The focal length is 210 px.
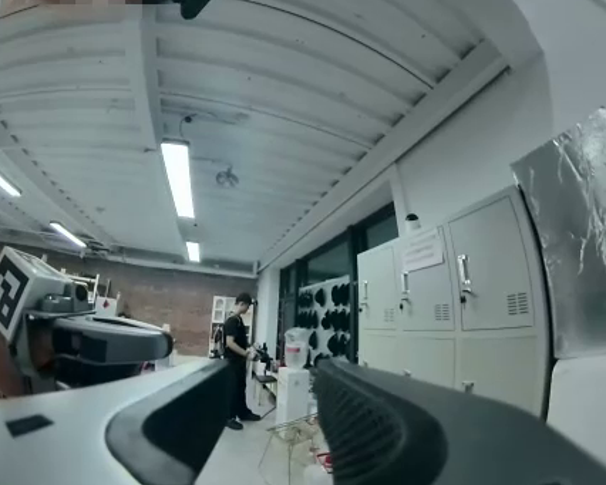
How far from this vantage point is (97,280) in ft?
11.852

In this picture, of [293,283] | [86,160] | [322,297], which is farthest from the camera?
[293,283]

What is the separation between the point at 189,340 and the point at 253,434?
10.027 ft

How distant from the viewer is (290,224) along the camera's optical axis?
11.162ft

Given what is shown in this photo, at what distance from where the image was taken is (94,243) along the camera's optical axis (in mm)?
3580

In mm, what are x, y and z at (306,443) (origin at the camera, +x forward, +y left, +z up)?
(1485, -89, -1787)

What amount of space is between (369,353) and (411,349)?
295mm

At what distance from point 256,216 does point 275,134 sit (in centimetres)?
159.4

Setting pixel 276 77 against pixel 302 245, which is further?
pixel 302 245

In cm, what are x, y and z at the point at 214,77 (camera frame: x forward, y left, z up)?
(118.7, 56.7, 113.9)

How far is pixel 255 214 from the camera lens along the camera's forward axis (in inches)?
121.17

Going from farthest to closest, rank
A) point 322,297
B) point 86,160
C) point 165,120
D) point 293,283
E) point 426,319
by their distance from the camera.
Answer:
1. point 293,283
2. point 322,297
3. point 86,160
4. point 165,120
5. point 426,319

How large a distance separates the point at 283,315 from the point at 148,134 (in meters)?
3.953

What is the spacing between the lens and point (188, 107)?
1371mm

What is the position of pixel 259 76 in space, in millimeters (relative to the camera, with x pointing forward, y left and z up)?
(1230, 259, 1125)

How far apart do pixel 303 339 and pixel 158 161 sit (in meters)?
2.469

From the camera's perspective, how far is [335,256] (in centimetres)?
321.0

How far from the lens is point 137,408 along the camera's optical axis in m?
0.035

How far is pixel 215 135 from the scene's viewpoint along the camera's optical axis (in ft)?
5.512

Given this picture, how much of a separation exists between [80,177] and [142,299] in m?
3.297

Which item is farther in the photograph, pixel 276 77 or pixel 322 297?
pixel 322 297

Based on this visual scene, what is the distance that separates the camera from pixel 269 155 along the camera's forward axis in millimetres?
1973

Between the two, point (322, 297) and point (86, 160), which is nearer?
point (86, 160)
